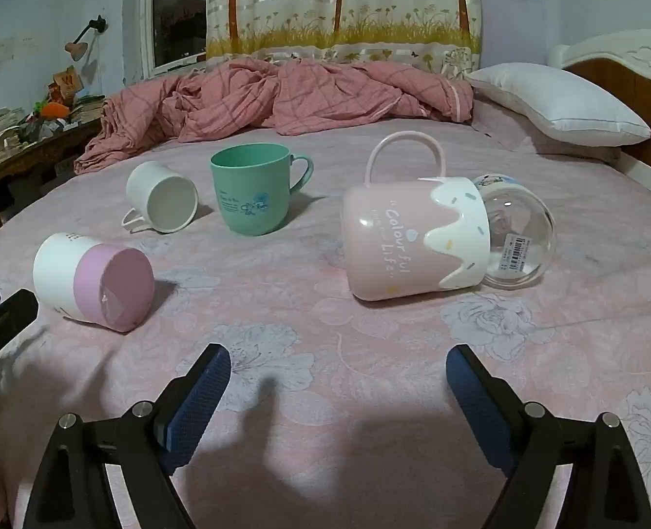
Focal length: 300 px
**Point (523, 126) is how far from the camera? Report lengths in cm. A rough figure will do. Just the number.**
65

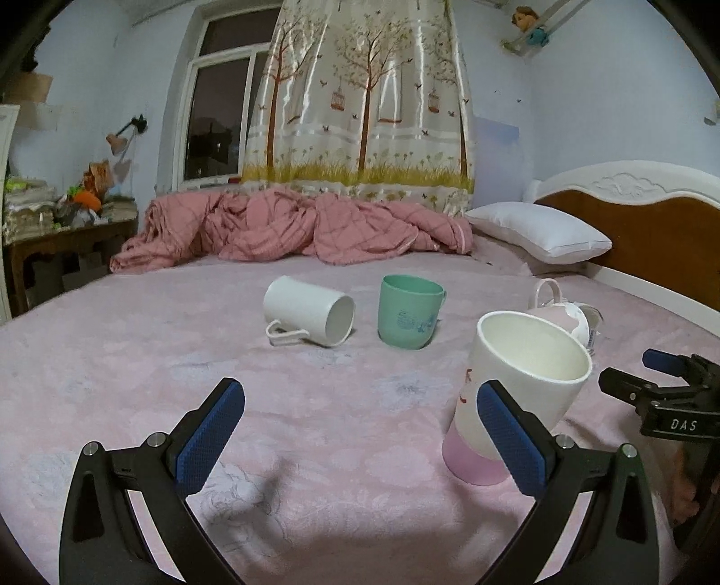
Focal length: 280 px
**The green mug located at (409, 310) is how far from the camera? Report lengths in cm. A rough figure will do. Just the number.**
35

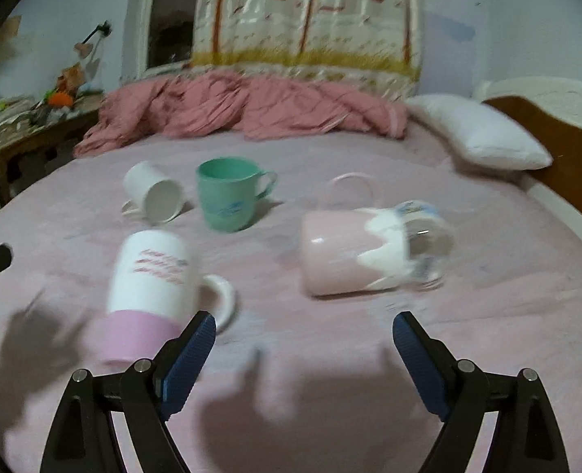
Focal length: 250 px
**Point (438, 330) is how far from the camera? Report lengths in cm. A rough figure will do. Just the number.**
19

